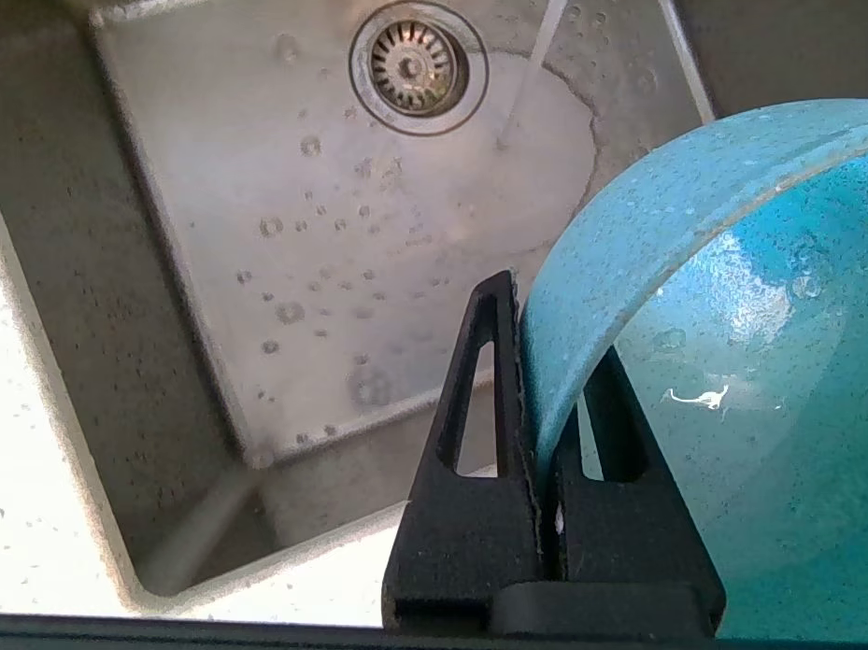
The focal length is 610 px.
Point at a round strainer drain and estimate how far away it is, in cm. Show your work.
Position in the image: (418, 55)
Edge pixels: (350, 67), (487, 67)
Size in pixels = 487 - 350 = 137 px
Actual size ≈ 12.0 cm
Distance from the camera = focal length × actual size / size in pixels = 610 × 12.0 / 137 = 53.4 cm
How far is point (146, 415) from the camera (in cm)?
35.0
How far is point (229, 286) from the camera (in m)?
0.489
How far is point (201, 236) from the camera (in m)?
0.489
